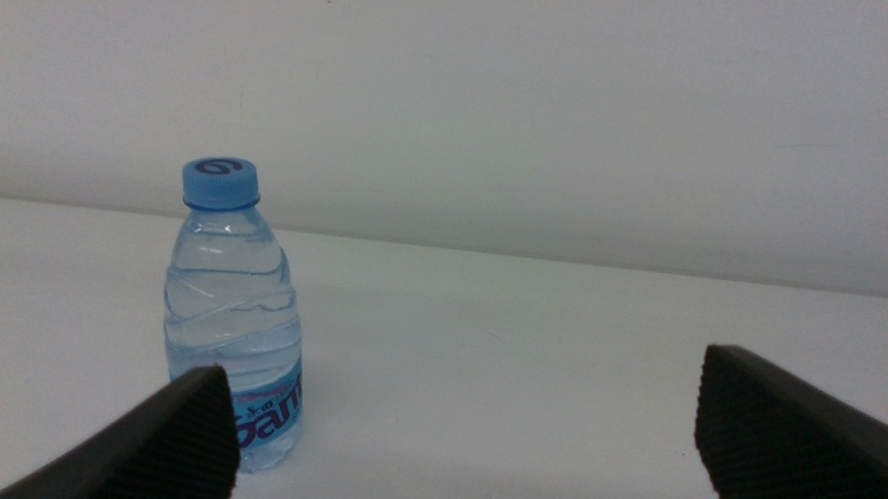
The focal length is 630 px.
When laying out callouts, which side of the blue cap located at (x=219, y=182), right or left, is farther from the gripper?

Left.

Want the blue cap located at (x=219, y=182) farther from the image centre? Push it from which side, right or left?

Right.

